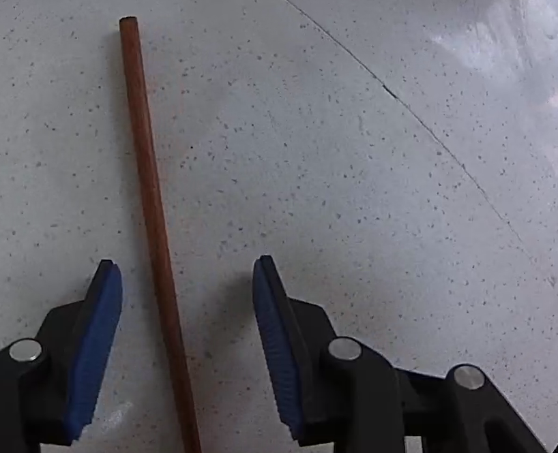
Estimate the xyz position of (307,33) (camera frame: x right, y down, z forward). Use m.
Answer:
(0.013, -0.071, 0.145)

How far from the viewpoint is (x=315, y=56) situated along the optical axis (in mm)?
145

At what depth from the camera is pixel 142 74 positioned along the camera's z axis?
5.15 inches

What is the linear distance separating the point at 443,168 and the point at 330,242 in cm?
5.5

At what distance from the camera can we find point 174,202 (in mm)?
130

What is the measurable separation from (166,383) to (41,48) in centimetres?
12.5

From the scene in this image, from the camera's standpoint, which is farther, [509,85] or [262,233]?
[509,85]

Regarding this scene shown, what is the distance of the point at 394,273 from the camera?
14.3 cm

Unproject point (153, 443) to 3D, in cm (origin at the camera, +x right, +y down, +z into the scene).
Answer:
(-3.7, 7.3, 12.1)

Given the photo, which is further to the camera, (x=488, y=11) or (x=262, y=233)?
(x=488, y=11)

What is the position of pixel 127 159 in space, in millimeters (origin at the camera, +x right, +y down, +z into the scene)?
(-49, -21, 127)

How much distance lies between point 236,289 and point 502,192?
0.115 meters

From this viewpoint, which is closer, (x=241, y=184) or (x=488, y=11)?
(x=241, y=184)

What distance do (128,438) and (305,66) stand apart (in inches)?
5.60

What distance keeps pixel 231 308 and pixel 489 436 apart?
88mm

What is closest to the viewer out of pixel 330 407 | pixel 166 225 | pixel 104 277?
pixel 330 407

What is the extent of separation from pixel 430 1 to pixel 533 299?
13.7 cm

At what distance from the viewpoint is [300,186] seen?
0.455 feet

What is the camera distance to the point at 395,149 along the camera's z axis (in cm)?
14.8

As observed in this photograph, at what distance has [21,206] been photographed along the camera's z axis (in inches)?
4.66

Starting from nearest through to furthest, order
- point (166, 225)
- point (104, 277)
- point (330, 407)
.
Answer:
point (330, 407) < point (104, 277) < point (166, 225)

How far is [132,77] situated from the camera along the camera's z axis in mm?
130

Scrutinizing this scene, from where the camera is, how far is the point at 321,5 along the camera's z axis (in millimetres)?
148
